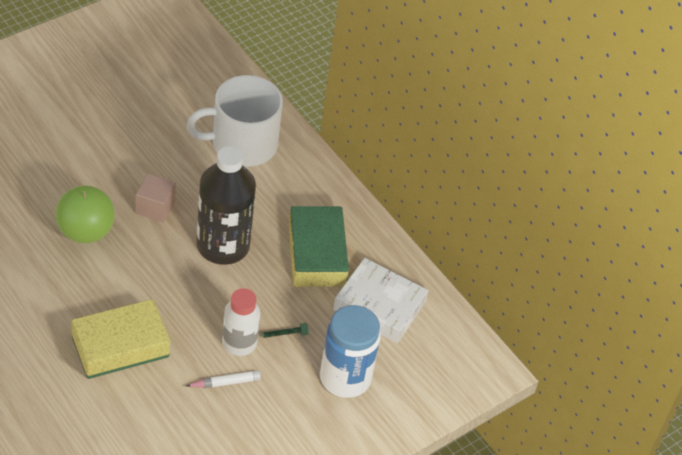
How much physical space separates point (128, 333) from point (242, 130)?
0.326 m

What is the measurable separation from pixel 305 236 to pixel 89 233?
0.872 ft

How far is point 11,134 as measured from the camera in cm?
214.7

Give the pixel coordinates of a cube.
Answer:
[155, 197]

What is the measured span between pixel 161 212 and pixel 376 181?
2.710ft

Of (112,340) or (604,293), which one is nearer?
(112,340)

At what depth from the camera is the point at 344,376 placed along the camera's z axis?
1.904 m

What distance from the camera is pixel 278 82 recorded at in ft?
11.123

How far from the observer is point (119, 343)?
1.919 meters

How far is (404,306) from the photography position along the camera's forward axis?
2.005 metres

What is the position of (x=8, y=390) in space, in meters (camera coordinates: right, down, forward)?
(-0.385, 0.189, 1.903)

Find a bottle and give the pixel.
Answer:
(241, 323)

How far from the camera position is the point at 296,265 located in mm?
2014

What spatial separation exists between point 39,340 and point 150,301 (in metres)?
0.139

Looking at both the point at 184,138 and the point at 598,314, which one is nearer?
the point at 184,138

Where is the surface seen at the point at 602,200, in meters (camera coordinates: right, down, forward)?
(0.367, -0.037, 2.303)

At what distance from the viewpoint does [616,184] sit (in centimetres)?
225.9

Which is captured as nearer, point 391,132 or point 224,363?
point 224,363

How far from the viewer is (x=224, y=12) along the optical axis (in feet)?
11.494
